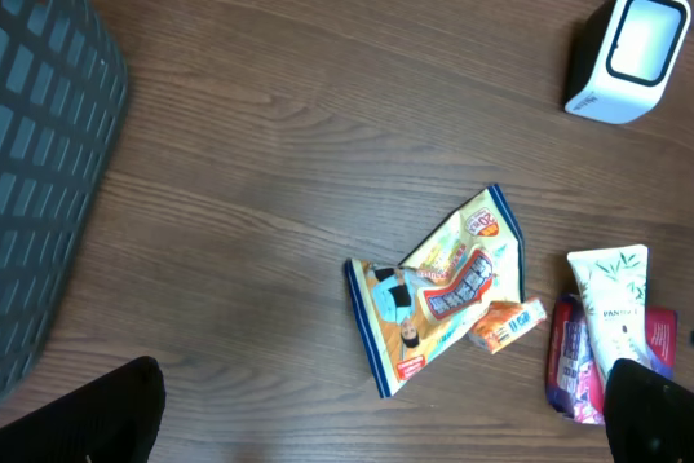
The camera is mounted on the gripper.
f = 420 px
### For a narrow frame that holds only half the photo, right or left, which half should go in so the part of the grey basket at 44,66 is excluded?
right

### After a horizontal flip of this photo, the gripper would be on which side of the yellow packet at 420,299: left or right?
right

